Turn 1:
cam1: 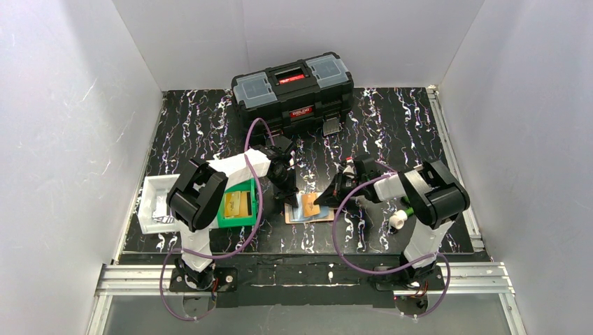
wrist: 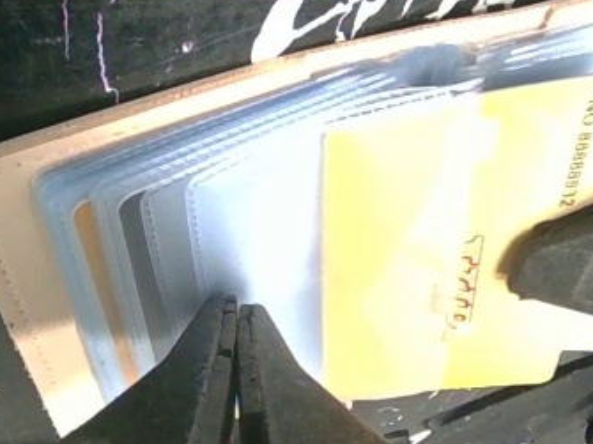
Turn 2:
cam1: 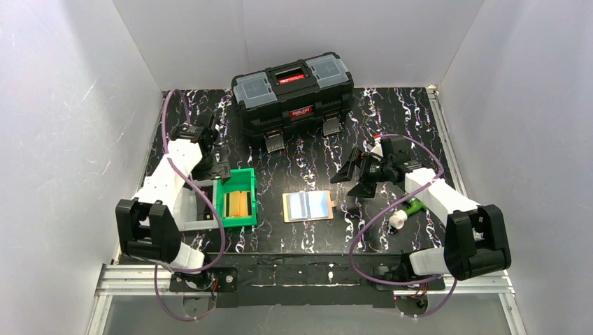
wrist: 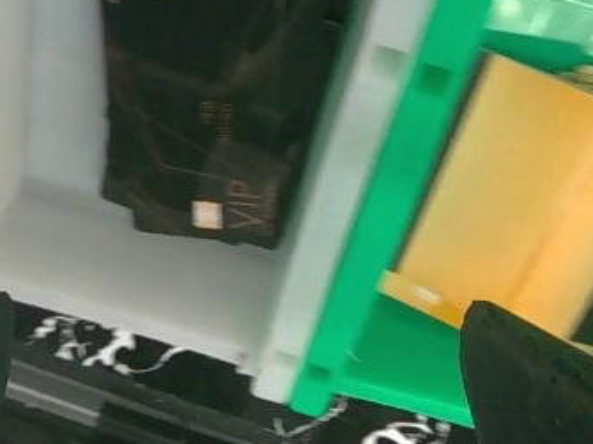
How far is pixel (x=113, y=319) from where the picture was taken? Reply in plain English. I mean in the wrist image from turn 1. 141 millimeters.
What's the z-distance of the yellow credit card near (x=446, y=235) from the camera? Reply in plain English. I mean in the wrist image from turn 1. It's 153 millimeters away.
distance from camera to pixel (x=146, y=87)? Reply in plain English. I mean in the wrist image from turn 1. It's roughly 113 millimeters from the lens.
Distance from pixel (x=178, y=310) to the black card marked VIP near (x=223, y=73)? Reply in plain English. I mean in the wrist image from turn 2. Roughly 82 millimeters.
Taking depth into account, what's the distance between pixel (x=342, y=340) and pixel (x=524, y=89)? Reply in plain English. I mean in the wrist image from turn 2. Just about 88 millimeters.
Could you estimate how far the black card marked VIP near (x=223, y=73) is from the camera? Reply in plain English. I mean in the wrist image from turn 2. Roughly 232 millimeters.
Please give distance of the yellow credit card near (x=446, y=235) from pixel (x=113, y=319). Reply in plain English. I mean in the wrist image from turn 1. About 66 millimeters, straight-line.
